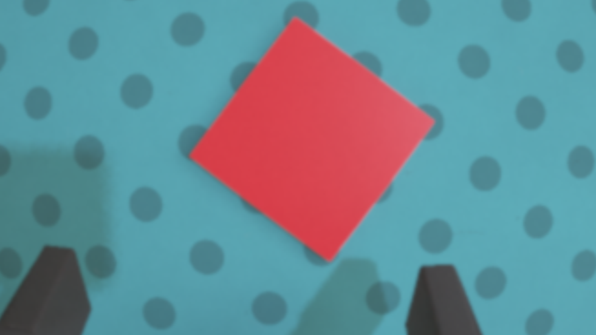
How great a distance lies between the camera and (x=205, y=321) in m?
0.16

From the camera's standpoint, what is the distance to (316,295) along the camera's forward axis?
15.7 centimetres

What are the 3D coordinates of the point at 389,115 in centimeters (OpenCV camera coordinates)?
(2.7, -1.5, 15.2)

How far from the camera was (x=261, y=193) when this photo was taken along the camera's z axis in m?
0.15

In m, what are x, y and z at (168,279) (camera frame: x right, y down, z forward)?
(-0.040, 0.035, 0.157)

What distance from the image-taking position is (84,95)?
0.510 feet

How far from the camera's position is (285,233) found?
15.6 centimetres

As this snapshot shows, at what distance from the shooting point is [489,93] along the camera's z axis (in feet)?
0.51

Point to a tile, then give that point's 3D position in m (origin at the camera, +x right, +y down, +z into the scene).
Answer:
(312, 139), at (0.004, -0.008, 0.152)

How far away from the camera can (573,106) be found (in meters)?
0.15

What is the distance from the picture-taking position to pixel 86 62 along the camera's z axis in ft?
0.51
